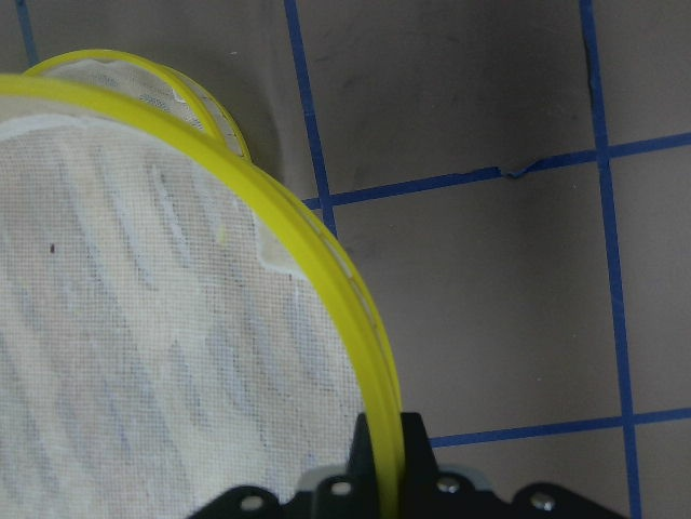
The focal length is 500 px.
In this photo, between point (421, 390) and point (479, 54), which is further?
point (421, 390)

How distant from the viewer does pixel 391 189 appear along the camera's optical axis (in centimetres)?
43.8

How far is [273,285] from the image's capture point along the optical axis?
16.1cm

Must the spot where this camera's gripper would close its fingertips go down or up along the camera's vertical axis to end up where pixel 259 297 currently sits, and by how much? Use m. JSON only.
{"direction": "up", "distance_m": 0.045}

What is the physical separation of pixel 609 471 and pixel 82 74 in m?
0.556

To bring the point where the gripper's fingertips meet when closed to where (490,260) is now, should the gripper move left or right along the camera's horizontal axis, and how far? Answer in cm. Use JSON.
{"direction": "right", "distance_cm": 11.3}

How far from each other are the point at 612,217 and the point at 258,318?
0.365 m

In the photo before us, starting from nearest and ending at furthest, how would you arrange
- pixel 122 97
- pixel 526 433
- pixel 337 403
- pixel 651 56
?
pixel 122 97 → pixel 337 403 → pixel 651 56 → pixel 526 433

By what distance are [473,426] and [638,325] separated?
0.169 metres

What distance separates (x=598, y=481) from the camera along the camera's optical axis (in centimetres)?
45.9

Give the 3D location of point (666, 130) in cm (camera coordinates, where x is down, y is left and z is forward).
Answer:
(-10.5, -26.0, 40.7)

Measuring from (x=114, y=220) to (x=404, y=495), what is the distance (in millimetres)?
123

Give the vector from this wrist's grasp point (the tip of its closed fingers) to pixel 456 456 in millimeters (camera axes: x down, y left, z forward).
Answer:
(127, -90, 310)

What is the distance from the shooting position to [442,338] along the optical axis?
0.454m

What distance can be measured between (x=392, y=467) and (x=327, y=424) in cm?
4.3

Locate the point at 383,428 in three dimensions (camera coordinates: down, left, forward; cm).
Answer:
(4.1, -0.9, 12.2)

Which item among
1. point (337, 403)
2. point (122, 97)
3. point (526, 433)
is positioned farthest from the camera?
point (526, 433)

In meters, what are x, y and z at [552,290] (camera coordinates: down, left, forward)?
(0.027, -0.178, 0.437)

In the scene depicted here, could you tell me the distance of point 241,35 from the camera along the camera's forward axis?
43.1 cm

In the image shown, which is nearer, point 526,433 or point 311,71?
point 311,71

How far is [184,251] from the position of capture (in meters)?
0.165

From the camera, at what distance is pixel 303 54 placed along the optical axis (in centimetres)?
42.8

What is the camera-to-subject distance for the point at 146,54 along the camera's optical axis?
442 millimetres

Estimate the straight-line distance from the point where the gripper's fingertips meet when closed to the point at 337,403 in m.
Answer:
0.019

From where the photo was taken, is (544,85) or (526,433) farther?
(526,433)

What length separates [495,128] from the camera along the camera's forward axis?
16.58 inches

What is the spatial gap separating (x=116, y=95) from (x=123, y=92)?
29.4 centimetres
